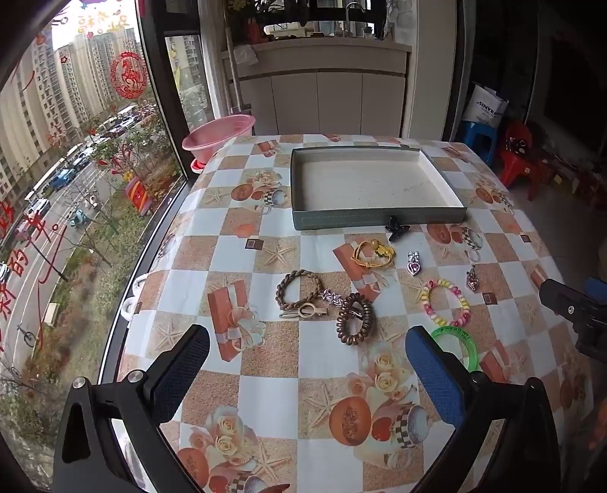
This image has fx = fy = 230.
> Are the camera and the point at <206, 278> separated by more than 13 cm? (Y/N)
Y
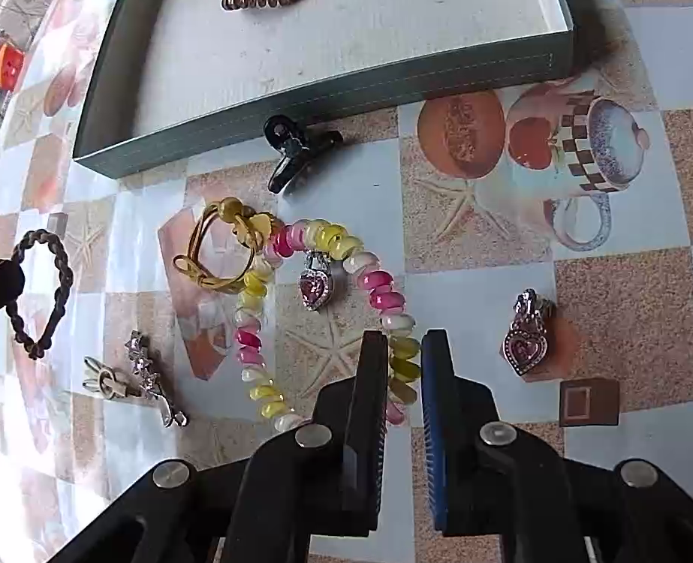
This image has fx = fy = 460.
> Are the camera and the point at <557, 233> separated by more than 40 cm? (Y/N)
N
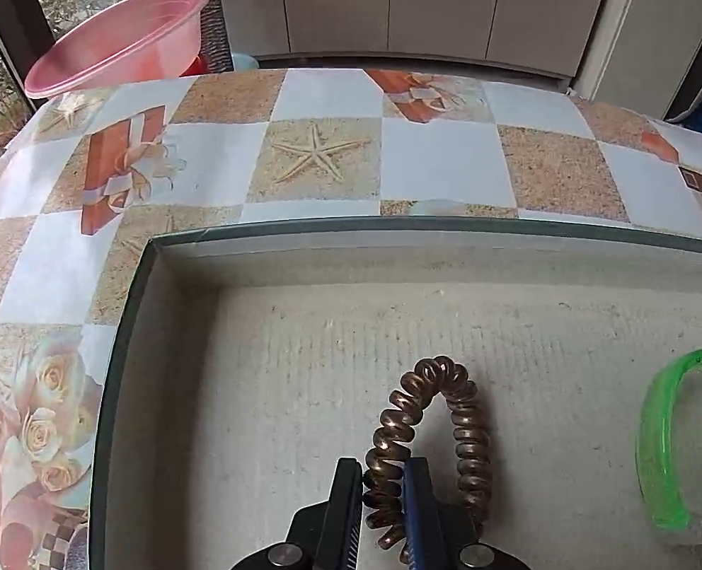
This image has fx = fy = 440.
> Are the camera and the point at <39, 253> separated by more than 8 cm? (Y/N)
Y
